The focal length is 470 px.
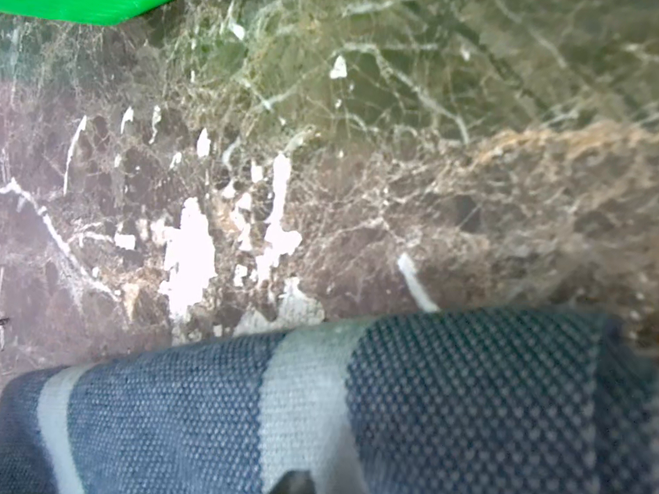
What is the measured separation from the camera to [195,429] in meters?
0.14

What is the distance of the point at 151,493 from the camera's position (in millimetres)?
160

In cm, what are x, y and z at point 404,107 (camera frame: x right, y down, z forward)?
(2.1, -3.6, 12.6)

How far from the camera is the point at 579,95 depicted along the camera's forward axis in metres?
0.09

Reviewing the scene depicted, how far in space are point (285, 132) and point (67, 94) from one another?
0.17 metres

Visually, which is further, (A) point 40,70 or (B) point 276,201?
(A) point 40,70

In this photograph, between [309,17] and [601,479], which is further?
[309,17]

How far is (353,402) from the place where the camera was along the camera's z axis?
3.78 inches

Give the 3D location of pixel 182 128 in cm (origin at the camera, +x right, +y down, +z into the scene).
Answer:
(-5.5, -4.4, 20.5)

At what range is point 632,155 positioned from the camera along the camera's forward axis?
0.08m

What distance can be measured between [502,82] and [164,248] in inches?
6.10

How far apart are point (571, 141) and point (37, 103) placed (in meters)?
0.31

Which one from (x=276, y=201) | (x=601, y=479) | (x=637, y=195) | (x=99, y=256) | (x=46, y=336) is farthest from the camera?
(x=46, y=336)

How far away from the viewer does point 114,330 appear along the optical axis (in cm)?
24.4

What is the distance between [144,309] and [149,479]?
0.260 feet

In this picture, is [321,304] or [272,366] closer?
[272,366]

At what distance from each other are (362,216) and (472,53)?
0.05 metres

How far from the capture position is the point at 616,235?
8.6 centimetres

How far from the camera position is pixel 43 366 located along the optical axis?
0.30 m

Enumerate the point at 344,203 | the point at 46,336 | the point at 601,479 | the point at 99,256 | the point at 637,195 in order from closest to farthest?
the point at 601,479
the point at 637,195
the point at 344,203
the point at 99,256
the point at 46,336

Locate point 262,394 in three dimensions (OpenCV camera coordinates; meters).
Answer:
(-0.014, 0.032, 0.119)

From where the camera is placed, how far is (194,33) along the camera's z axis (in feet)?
0.66
